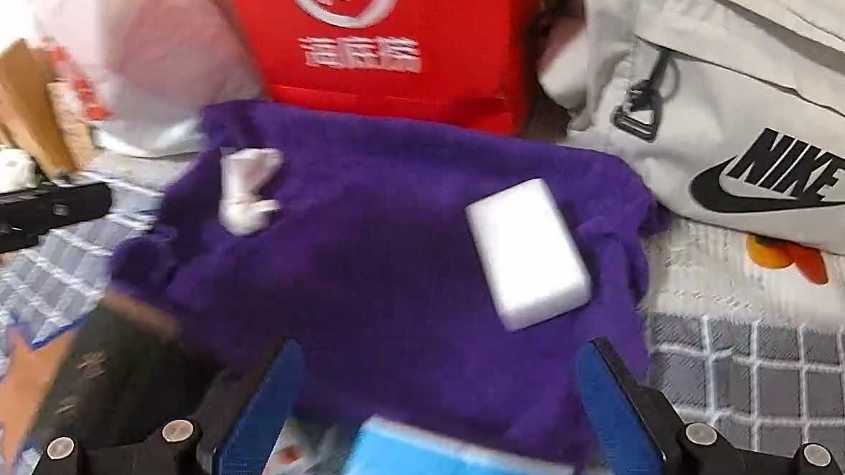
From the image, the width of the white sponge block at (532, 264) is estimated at 5.3 cm.
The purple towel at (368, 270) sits 29.0 cm from the camera.
